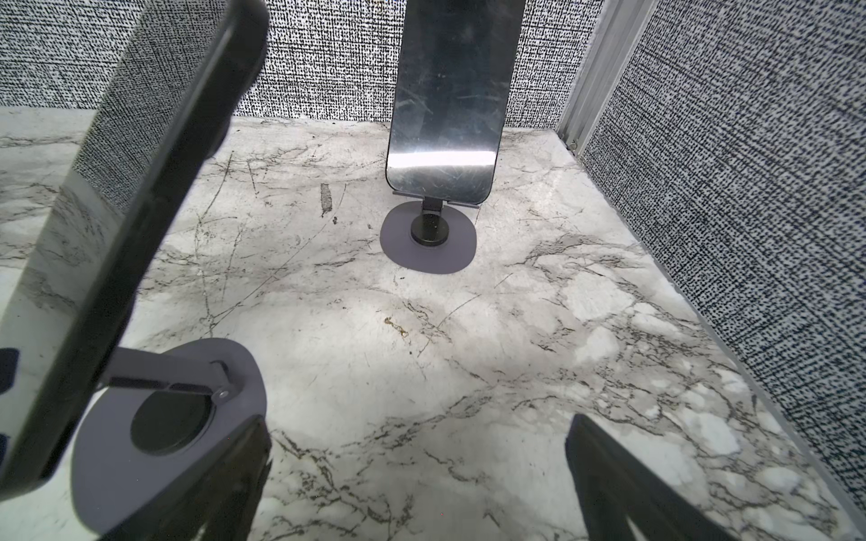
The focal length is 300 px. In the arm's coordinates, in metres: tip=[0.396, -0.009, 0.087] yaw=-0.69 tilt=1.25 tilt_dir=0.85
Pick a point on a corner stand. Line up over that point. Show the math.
Corner stand: pixel (429, 244)
Where the gripper would land: (409, 489)
Error right in the image ≈ 0.010 m
Error up in the image ≈ 0.157 m
Image right, in the arm's axes = (cos(yaw), sin(yaw)) = (cos(-0.69), sin(-0.69)) = (0.771, -0.637)
Image up, in the arm's axes = (-sin(yaw), cos(yaw)) = (0.637, 0.771)
Move = error right × image right + error up × image up = 0.010 × (0.771, -0.637) + 0.157 × (0.637, 0.771) = (0.108, 0.115) m
Target = tip + move = (0.396, -0.009) + (0.108, 0.115) = (0.504, 0.106) m
Length of the move = √(0.108² + 0.115²) = 0.158 m
Lined up before the move (within 0.02 m)? 0.158 ≥ 0.02, so no
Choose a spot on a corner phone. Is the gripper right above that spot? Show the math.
Corner phone: pixel (445, 102)
Where the gripper would land: (409, 489)
Error right in the image ≈ 0.010 m
Error up in the image ≈ 0.172 m
Image right, in the arm's axes = (cos(yaw), sin(yaw)) = (cos(-0.69), sin(-0.69)) = (0.771, -0.637)
Image up, in the arm's axes = (-sin(yaw), cos(yaw)) = (0.637, 0.771)
Move = error right × image right + error up × image up = 0.010 × (0.771, -0.637) + 0.172 × (0.637, 0.771) = (0.117, 0.126) m
Target = tip + move = (0.396, -0.009) + (0.117, 0.126) = (0.513, 0.117) m
Length of the move = √(0.117² + 0.126²) = 0.172 m
Lined up (within 0.02 m)? 0.172 ≥ 0.02, so no
